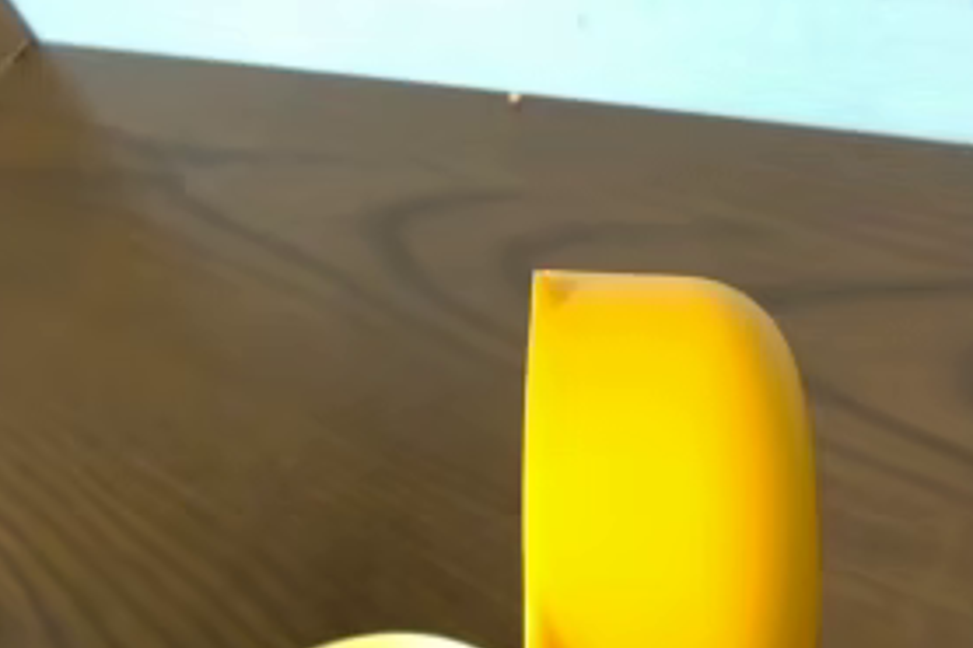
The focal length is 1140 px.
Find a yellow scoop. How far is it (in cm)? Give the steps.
Position in the image: (666, 457)
Endpoints: (526, 537), (817, 537)
Size in the image = 817 - 526 = 291 px
Physical size ≈ 2.9 cm
Distance = focal length * physical size / size in the image = 1140 * 2.9 / 291 = 11.4 cm
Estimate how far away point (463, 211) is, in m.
0.52
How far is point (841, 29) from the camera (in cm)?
42.6
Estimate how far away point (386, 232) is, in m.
0.54
